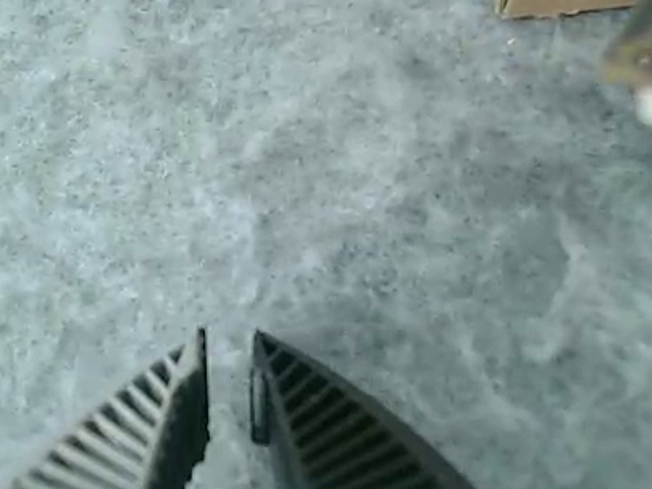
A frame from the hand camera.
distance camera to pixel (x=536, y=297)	16.4 cm
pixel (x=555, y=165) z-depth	17.5 cm
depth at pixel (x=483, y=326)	16.3 cm
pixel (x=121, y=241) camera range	17.8 cm
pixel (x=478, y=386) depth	15.9 cm
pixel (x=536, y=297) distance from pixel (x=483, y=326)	1.3 cm
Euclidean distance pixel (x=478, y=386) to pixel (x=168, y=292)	7.4 cm
